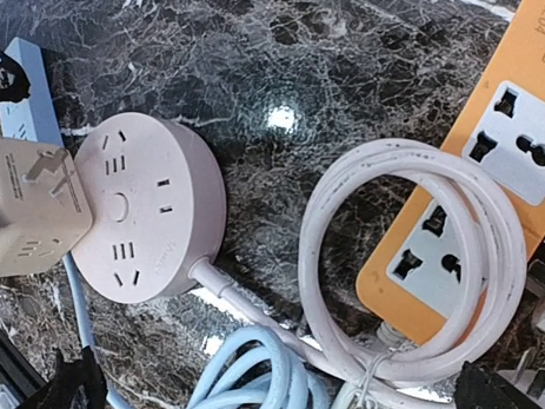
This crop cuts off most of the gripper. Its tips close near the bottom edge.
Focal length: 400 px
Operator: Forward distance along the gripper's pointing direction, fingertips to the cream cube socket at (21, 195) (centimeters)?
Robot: 9.0 cm
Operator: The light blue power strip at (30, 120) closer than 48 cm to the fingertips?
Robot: yes
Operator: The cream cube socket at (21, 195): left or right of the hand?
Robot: left
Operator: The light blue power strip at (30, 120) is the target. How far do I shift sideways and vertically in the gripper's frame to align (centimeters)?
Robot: left by 18.5 cm and up by 2.7 cm
